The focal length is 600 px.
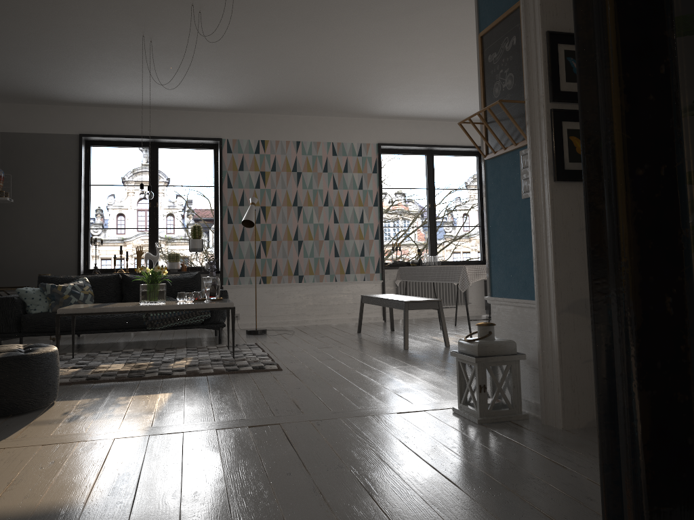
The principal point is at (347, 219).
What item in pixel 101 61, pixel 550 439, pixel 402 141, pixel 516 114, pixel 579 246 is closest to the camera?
pixel 550 439

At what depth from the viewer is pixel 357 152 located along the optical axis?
29.0ft

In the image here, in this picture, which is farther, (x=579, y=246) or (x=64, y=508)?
(x=579, y=246)

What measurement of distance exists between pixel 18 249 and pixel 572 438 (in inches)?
281

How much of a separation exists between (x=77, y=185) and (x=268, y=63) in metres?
3.23

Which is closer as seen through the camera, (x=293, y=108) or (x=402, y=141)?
(x=293, y=108)

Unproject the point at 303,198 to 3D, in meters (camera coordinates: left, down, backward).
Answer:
(0.62, -0.30, -8.56)

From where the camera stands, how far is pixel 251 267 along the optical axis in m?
8.28

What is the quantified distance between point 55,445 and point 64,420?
0.50m

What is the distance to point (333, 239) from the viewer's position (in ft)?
28.3

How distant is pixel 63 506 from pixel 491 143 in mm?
2730

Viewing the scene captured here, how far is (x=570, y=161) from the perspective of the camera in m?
2.94

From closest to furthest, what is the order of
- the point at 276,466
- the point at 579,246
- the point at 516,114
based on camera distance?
the point at 276,466
the point at 579,246
the point at 516,114

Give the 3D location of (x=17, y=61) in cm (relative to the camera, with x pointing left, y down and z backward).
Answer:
(340, -163, -619)

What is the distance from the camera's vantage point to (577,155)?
295cm

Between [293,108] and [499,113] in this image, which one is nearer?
[499,113]

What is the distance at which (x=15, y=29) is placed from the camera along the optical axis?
5.39 m

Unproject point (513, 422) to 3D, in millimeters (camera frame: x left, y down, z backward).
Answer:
(-823, 1009, -2967)

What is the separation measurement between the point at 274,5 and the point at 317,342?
135 inches

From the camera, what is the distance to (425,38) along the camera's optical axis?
585cm

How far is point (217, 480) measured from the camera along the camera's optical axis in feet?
7.36

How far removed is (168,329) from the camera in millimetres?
6338

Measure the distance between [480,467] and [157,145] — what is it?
7.03 metres
